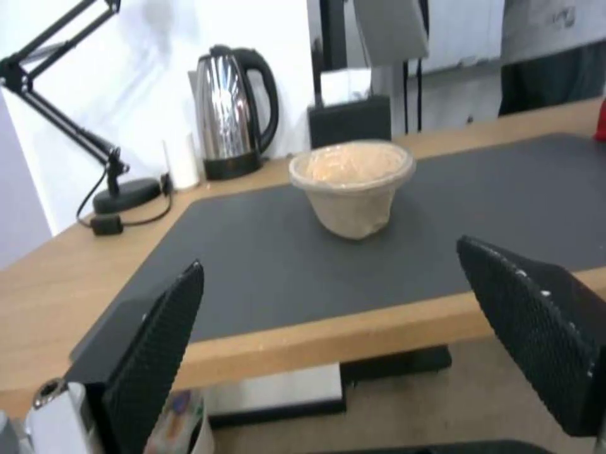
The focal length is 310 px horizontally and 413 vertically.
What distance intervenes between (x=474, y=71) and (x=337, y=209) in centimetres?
273.6

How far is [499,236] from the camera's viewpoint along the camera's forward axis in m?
0.371

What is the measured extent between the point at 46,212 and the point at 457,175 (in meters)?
1.156

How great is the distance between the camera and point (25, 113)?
2.940 ft

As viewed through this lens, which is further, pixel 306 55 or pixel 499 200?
pixel 306 55

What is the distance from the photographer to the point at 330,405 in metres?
1.273

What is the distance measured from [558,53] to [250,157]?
3.663ft

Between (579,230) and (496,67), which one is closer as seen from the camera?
(579,230)

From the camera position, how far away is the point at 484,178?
52.6cm

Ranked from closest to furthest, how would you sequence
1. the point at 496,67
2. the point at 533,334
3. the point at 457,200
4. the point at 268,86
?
the point at 533,334
the point at 457,200
the point at 268,86
the point at 496,67

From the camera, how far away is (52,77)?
87.4 centimetres

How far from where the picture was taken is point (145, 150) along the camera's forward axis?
93.1cm

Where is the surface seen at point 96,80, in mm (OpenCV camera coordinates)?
(-599, -319, 877)

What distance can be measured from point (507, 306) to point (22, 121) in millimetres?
1232

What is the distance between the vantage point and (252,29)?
840mm

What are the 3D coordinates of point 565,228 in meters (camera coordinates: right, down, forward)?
(0.314, 0.001, 0.368)

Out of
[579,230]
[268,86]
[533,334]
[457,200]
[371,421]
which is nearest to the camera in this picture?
[533,334]

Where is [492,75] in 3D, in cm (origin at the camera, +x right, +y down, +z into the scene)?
(156.5, -95.6, 255.4)

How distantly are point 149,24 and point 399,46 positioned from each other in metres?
1.268

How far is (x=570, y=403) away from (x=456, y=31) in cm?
275.1

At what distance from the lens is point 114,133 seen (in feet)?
3.006

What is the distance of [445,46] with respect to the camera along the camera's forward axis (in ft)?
7.744

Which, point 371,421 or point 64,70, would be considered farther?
point 371,421
